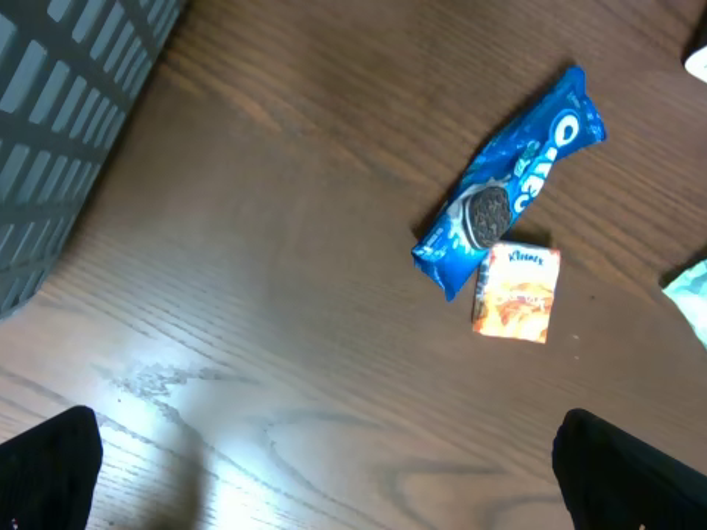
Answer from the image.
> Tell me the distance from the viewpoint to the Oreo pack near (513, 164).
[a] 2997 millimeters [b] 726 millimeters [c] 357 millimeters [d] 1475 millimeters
c
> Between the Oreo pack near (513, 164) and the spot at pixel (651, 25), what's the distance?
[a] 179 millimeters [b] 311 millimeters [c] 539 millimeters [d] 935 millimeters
a
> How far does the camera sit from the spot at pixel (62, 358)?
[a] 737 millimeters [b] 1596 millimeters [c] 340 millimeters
c
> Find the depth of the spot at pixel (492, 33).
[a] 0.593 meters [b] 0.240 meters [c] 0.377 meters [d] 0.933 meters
c
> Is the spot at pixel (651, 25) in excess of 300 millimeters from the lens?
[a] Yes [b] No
a
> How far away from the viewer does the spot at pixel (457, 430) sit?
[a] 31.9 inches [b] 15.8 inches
b
